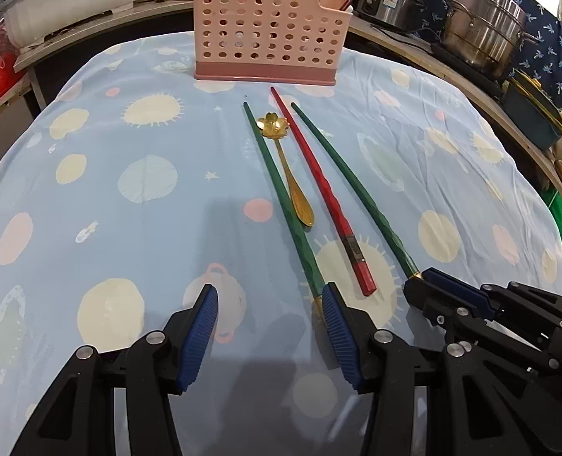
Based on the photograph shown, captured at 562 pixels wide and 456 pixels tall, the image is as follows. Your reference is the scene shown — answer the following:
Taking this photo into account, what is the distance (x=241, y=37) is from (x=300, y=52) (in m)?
0.073

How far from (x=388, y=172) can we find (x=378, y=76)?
226 mm

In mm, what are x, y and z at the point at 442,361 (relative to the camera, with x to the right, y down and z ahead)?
(55, 45, 64)

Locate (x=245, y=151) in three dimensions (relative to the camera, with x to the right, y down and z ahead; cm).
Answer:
(-2.9, -6.2, 19.9)

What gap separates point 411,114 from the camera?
288mm

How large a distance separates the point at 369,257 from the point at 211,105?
204 mm

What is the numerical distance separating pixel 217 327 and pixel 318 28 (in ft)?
1.023

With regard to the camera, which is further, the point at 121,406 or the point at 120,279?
the point at 120,279

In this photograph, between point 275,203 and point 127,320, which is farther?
point 275,203

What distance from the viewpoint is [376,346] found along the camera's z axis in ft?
0.243

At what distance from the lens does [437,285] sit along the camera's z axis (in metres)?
0.136

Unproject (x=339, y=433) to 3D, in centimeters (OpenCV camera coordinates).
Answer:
(3.2, 10.7, 9.9)

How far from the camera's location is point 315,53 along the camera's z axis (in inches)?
10.09

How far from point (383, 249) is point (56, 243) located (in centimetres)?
23.0

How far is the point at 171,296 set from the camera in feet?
0.421

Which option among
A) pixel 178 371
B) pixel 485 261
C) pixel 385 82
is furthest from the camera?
pixel 385 82

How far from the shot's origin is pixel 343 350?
0.088 meters

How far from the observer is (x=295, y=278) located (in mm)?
146

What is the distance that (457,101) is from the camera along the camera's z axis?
1.060 ft

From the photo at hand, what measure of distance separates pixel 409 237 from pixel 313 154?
10.4 centimetres

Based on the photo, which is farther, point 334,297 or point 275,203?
point 275,203

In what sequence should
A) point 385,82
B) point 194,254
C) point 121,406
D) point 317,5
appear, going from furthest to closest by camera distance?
point 385,82 > point 317,5 > point 194,254 > point 121,406

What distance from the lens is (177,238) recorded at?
148 mm
